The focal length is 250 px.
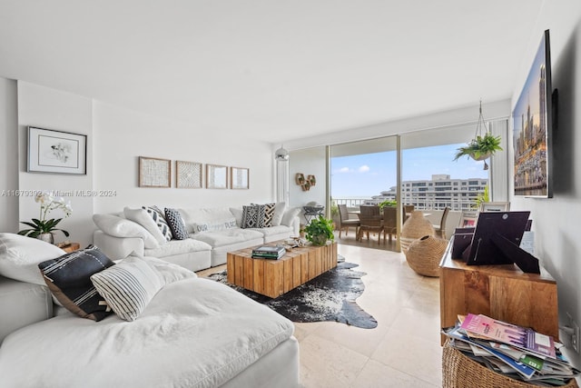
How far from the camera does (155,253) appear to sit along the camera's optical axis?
300 cm

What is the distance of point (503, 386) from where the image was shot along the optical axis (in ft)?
3.04

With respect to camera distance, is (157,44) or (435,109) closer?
(157,44)

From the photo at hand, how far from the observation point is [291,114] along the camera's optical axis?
4145mm

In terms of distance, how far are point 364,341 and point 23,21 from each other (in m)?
3.47

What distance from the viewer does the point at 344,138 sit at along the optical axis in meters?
5.25

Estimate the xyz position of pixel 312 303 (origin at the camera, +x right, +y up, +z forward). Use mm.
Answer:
(210, -1028, 2379)

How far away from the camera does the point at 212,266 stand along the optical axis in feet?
11.7

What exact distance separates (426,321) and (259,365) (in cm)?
164

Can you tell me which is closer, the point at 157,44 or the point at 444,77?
the point at 157,44

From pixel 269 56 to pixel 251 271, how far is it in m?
2.11

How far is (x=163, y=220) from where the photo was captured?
3619 mm

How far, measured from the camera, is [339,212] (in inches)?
232

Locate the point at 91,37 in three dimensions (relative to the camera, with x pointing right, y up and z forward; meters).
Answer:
(-1.66, 1.30, 2.11)

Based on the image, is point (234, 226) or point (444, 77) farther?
point (234, 226)

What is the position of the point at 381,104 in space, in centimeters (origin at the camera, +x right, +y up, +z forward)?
(134, 132, 370)

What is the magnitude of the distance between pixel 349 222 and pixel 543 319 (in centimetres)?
448

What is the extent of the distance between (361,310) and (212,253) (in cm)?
219

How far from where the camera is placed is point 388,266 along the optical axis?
3590mm

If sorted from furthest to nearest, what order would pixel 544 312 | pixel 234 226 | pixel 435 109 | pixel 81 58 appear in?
pixel 234 226 → pixel 435 109 → pixel 81 58 → pixel 544 312

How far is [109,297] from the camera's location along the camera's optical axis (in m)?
1.19

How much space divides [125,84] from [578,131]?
3.90 meters

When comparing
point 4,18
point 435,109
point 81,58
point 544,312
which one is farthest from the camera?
point 435,109
